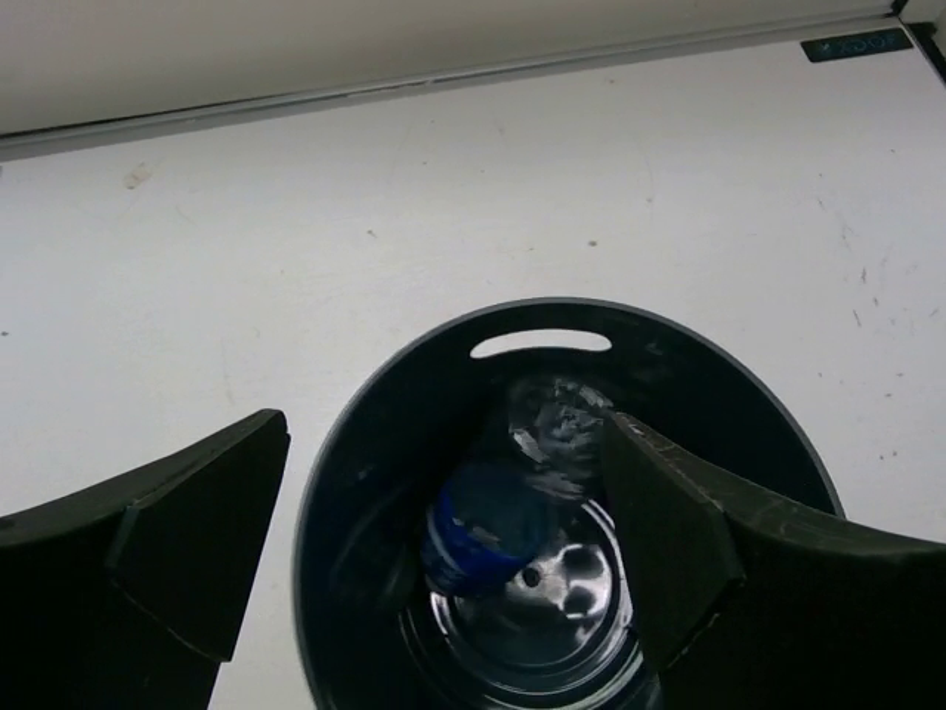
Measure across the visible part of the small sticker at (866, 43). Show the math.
Actual span ≈ 10.9 cm
Edge pixels: (805, 53), (908, 37)
Span in the image = sqrt((908 - 805)^2 + (53 - 37)^2) = 104 px
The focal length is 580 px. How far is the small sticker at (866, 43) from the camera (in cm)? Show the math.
Depth = focal length * actual span / span in the image = 580 * 10.9 / 104 = 60.8 cm
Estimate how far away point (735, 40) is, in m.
0.62
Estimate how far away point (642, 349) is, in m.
0.25
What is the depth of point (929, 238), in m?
0.51
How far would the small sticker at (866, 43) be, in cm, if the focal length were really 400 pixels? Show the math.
Depth = focal length * actual span / span in the image = 400 * 10.9 / 104 = 41.9 cm
